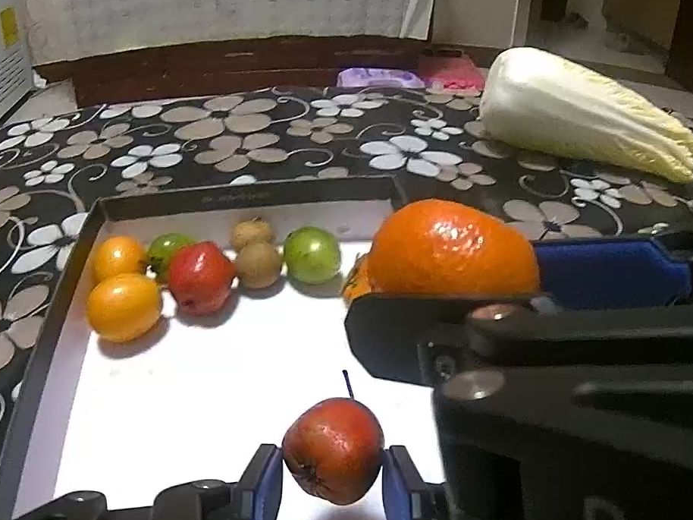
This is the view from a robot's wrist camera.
The orange at (x=437, y=246) and the pale napa cabbage at (x=543, y=102): distance? A rough figure will do. Spell it out. thirty-five centimetres
Can I get the width of the red fruit at (x=332, y=448)? A rough figure will do. Spell it out. three centimetres
Estimate how far from the lens the pale napa cabbage is. A rough figure will do. Spell it out. forty centimetres
I need to know which is nearer the camera, the red fruit at (x=332, y=448) or the orange at (x=437, y=246). the orange
